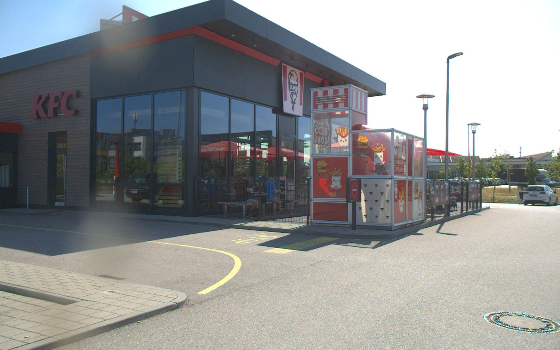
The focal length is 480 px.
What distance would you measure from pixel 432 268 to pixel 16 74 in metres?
18.9

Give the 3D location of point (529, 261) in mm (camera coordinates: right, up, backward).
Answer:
(4654, -1546, -8957)

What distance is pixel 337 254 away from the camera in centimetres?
924

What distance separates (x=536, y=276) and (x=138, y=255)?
6795mm

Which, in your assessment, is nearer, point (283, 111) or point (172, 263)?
point (172, 263)

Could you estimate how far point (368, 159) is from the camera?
46.6ft

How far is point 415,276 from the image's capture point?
7414mm

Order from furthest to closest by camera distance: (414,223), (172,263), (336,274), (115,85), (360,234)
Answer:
(115,85), (414,223), (360,234), (172,263), (336,274)

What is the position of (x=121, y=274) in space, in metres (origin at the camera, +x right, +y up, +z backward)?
(-2.40, -1.43, -7.39)

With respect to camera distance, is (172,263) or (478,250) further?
(478,250)

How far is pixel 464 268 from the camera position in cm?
811

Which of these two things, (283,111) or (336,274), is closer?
(336,274)

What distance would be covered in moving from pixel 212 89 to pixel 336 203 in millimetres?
6133

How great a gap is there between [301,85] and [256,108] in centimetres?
364

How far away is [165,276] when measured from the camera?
24.0ft

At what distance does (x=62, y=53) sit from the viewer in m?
19.0

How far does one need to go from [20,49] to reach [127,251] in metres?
13.9

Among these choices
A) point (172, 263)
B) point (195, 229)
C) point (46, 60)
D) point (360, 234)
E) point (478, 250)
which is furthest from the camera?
point (46, 60)

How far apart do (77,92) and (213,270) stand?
13613mm

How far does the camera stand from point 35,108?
1990 cm

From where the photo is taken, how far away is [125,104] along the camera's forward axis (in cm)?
1785

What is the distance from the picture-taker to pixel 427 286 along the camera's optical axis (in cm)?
679

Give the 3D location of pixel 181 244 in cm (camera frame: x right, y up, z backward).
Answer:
(-211, -142, -1045)
